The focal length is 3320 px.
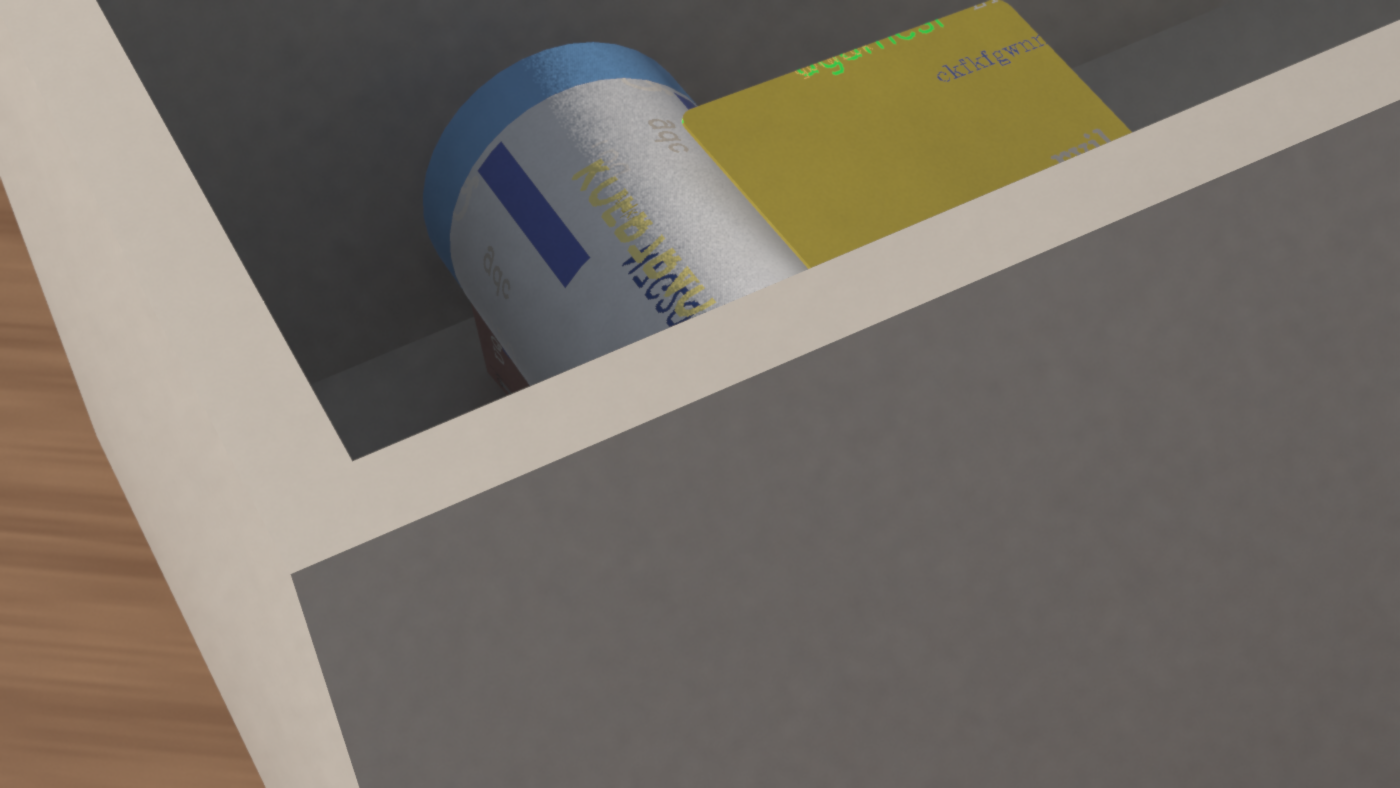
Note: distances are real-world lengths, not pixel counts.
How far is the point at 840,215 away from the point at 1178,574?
138mm

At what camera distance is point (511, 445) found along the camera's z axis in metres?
0.434

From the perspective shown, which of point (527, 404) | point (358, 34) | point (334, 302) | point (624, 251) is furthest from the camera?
point (334, 302)

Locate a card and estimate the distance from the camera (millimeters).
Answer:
(901, 129), 644 millimeters

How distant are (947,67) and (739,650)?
0.708 ft

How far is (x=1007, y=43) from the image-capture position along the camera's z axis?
0.669 m

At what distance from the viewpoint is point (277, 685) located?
20.75 inches

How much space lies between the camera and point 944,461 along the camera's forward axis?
1.530 feet

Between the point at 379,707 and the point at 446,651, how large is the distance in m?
0.012

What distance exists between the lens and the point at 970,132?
2.127ft

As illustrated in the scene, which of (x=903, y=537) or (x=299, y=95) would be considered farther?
(x=299, y=95)

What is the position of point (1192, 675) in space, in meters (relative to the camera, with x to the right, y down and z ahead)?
(0.078, 0.045, 0.529)

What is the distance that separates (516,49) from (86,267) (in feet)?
0.590

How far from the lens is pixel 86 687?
2.305 feet

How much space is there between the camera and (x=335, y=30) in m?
0.690

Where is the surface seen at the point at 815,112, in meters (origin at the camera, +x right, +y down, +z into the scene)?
(0.022, -0.054, 0.641)

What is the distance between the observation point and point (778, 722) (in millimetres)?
489
